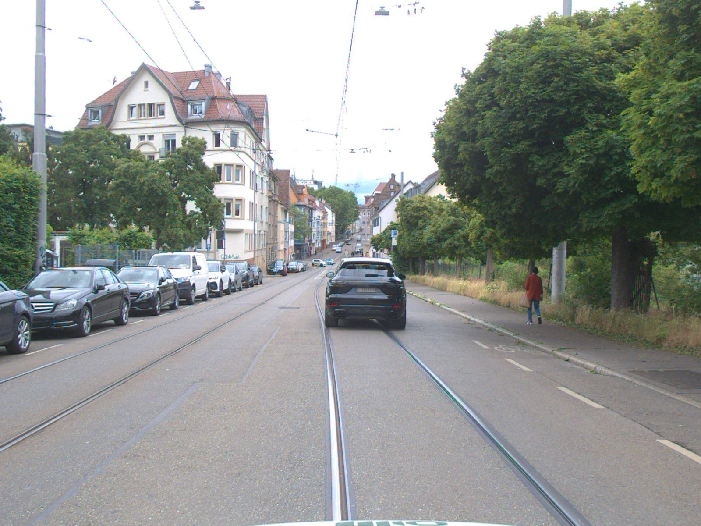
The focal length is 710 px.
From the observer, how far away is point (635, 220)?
1421 centimetres

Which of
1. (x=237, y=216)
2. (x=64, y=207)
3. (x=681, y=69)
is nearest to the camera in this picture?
(x=681, y=69)

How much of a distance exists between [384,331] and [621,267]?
612 cm

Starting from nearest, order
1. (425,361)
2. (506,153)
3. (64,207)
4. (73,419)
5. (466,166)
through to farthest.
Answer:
(73,419), (425,361), (506,153), (466,166), (64,207)

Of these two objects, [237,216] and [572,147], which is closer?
[572,147]

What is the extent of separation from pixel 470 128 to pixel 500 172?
1247 millimetres

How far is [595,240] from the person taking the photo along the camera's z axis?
20008 mm

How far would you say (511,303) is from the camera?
88.2 ft

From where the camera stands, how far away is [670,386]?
30.9ft

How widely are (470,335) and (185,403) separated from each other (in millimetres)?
9959

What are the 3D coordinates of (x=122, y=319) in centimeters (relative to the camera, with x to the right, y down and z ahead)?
(-562, 132, 1745)

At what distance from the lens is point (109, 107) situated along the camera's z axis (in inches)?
3074

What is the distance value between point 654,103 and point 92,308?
11800 mm

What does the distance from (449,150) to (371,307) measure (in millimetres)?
4458

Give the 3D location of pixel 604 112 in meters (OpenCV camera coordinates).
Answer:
(5.74, -3.24, 15.93)

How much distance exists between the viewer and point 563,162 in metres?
14.6

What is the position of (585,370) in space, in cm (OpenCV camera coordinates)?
(386, 167, 1158)

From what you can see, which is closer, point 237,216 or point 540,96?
point 540,96

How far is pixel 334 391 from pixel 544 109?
808 cm

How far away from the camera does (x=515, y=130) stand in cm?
1464

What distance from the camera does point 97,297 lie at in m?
16.0

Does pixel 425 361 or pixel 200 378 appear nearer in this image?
pixel 200 378

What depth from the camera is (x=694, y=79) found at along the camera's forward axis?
9.78m
